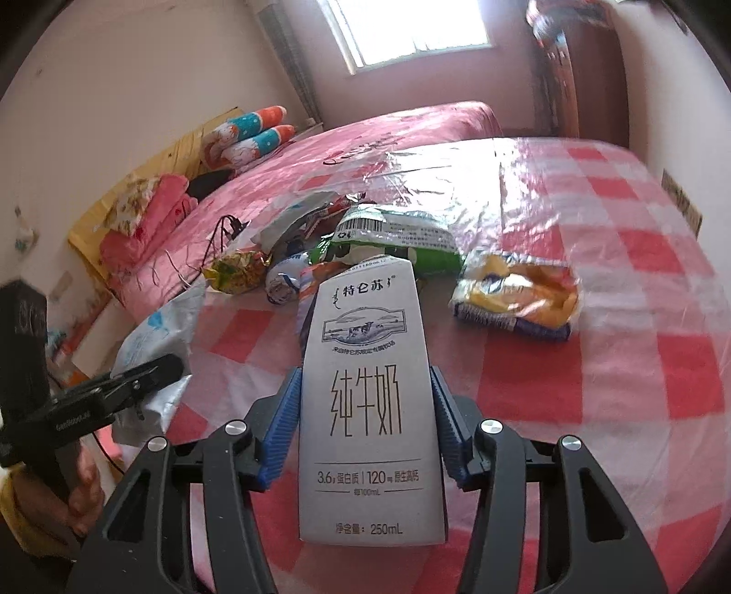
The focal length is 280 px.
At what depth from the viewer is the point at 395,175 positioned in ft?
1.216

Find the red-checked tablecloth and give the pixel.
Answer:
(617, 357)

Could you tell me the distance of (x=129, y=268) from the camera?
47.37 inches

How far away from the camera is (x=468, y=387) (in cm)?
13.4

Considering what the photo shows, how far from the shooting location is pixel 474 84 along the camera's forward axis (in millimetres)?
1741

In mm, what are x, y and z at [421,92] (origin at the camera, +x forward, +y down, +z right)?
(2017, -1922, 488)

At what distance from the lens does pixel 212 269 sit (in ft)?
0.844

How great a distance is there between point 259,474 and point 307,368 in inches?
2.30

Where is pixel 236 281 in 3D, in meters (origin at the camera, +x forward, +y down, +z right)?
(0.263, -0.022, -0.132)

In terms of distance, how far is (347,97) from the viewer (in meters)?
2.323

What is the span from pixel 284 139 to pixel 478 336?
236.8cm

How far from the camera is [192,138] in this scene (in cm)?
173.4

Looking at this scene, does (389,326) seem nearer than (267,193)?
Yes

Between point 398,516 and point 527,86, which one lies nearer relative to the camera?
point 398,516

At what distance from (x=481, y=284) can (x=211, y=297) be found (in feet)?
0.987

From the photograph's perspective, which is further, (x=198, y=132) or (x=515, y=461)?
(x=198, y=132)

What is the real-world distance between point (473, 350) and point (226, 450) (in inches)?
5.14

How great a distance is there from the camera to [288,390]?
0.328ft
